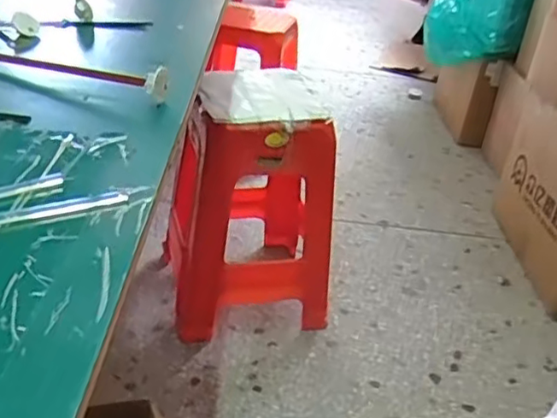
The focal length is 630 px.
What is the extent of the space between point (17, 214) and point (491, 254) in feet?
5.580

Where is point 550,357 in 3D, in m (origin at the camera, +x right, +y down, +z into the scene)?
(0.655, 0.359, 1.546)

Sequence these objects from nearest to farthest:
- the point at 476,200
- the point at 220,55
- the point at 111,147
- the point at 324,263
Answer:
the point at 111,147, the point at 324,263, the point at 476,200, the point at 220,55

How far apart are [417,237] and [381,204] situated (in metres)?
0.238

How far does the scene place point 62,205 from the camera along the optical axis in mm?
500

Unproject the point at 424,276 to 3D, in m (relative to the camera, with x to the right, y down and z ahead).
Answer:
(0.404, 0.188, 1.772)

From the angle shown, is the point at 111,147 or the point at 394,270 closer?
the point at 111,147

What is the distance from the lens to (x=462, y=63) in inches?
97.06

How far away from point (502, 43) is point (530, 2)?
0.942ft

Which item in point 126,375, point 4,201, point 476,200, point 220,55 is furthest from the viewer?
point 220,55

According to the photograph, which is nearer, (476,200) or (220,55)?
(476,200)

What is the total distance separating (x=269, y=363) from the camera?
1432 millimetres

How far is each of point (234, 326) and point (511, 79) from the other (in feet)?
4.657

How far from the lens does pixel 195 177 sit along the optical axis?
1402mm

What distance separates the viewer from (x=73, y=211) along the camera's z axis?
1.616 ft

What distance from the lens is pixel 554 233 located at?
67.34 inches

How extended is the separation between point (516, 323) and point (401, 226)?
0.500 m

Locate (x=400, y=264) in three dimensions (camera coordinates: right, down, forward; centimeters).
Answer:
(35.1, 16.1, 184.2)

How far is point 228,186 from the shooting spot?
1.347 metres

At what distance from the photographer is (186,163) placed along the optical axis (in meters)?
1.490

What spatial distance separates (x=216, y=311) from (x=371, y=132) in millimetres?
1437

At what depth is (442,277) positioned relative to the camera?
5.923 ft

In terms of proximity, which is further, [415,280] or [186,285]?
[415,280]
